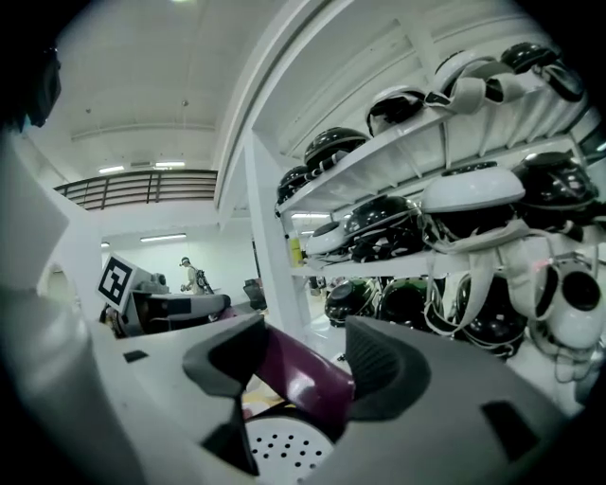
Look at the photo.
The spot at pixel (190, 243) is at a depth of 341 cm.
Of the spot at pixel (346, 310) and the spot at pixel (238, 244), the one in front from the camera's view is the spot at pixel (346, 310).
Along the camera's viewing axis, the spot at pixel (287, 178) is 82 cm out.
The z-distance from the camera to the spot at pixel (227, 282) is 381 cm.
From the camera's viewpoint, the farther of the spot at pixel (238, 212) and the spot at pixel (257, 278) is the spot at pixel (257, 278).
The Euclidean distance from the spot at pixel (257, 278) to the spot at pixel (238, 212) measures 216 cm.
